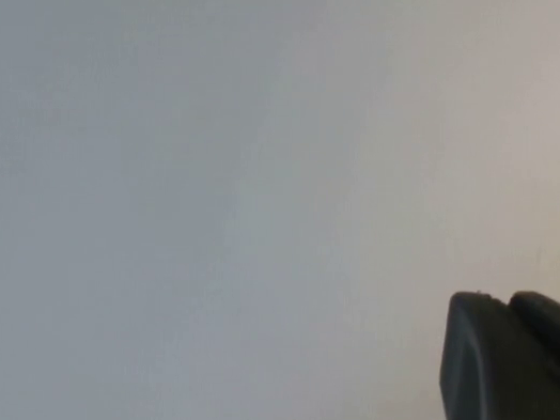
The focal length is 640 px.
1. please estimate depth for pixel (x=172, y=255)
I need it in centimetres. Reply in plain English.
Pixel (x=172, y=255) is at a depth of 56.2 cm.
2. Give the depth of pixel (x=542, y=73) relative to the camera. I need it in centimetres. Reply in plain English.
The depth of pixel (x=542, y=73) is 61.1 cm.
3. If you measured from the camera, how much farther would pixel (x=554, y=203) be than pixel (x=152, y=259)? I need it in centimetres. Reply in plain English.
Pixel (x=554, y=203) sits deeper in the scene than pixel (x=152, y=259), by 9.0 cm.
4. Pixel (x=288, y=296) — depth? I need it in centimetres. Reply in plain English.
Pixel (x=288, y=296) is at a depth of 60.2 cm.
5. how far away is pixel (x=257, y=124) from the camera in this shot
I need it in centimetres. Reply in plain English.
Pixel (x=257, y=124) sits 55.1 cm from the camera.
